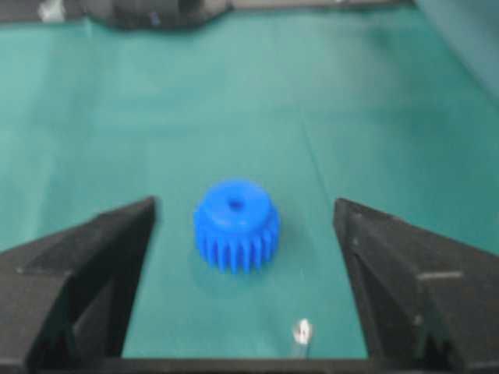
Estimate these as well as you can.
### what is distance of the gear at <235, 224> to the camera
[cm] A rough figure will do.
It's about 36 centimeters away.

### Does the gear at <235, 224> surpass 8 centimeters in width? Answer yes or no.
no

